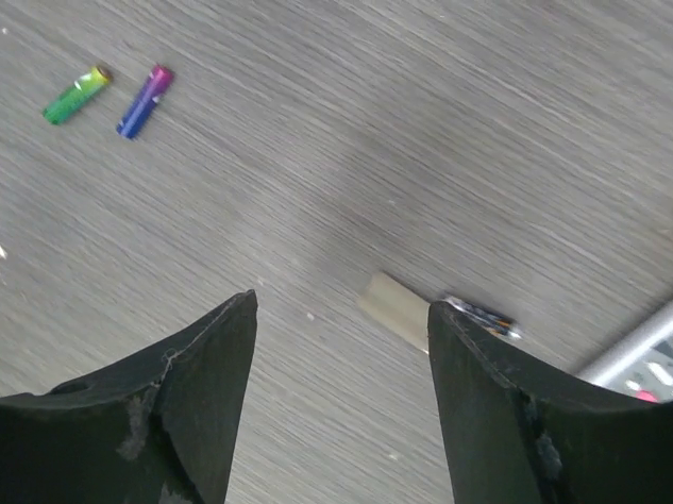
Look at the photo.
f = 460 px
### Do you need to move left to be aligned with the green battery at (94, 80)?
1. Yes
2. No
1.

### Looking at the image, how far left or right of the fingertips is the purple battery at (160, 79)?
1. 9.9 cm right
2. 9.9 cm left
2.

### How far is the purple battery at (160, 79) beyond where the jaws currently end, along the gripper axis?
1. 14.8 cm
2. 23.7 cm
1.

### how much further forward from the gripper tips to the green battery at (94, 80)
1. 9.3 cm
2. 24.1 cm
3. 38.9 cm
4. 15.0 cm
4.

